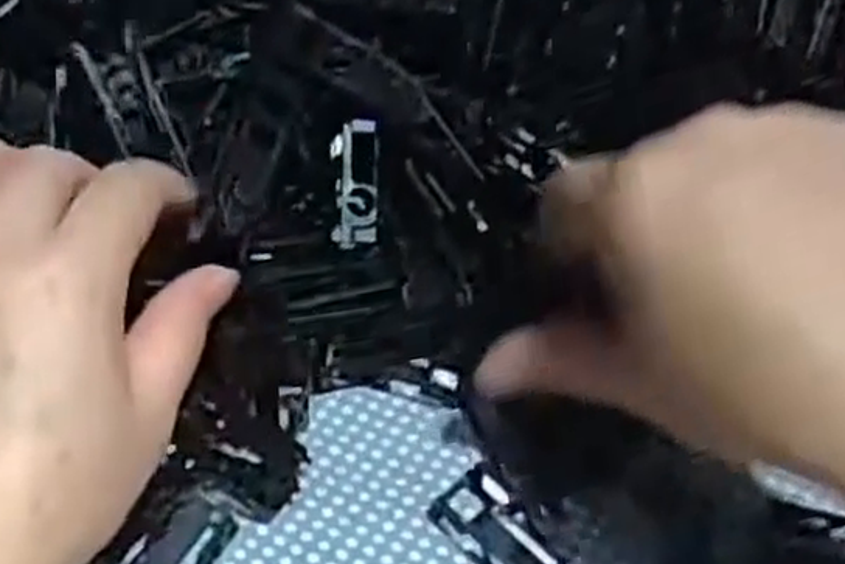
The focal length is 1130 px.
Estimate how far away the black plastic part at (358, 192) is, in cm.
33.4
